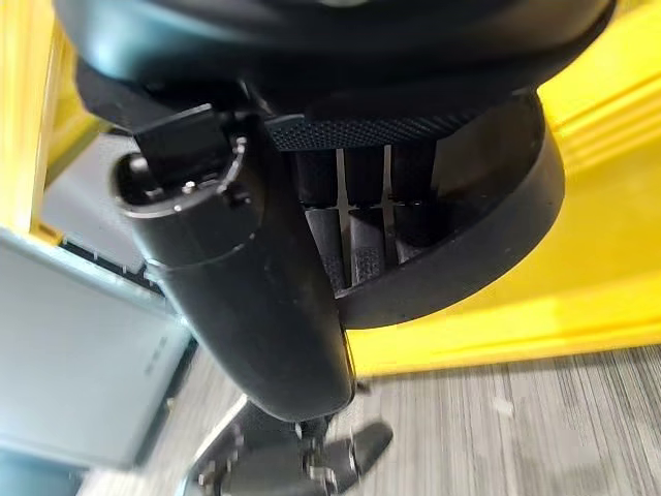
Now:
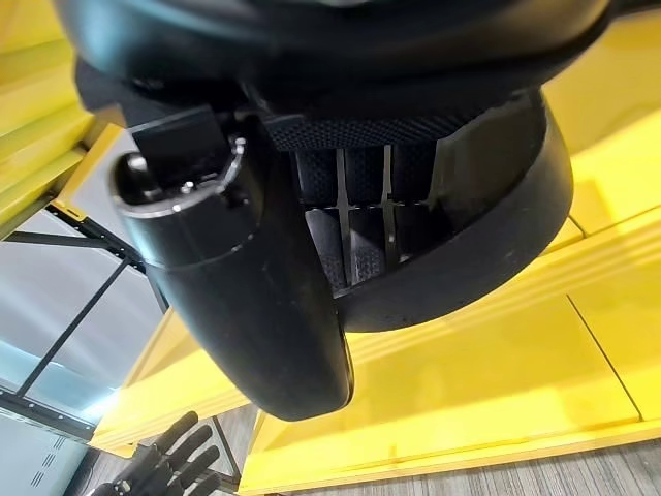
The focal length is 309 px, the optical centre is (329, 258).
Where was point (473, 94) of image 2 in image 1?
on the gripper
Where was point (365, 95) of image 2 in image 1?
on the gripper
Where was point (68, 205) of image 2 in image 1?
hidden
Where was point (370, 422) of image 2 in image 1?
[452, 315]
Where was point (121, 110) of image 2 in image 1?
on the gripper
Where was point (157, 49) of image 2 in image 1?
on the gripper
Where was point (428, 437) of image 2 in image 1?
[519, 325]
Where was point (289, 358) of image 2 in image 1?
on the gripper
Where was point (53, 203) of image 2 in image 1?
hidden
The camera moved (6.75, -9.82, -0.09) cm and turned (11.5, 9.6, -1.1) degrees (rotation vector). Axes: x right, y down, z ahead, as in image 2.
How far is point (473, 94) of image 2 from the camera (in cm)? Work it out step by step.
Match in image 1: it moves with the camera, so can't triangulate
Depth by eye ~ 5.8 cm
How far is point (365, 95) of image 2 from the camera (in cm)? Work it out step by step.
Match in image 1: it moves with the camera, so can't triangulate
Depth by eye ~ 5.9 cm
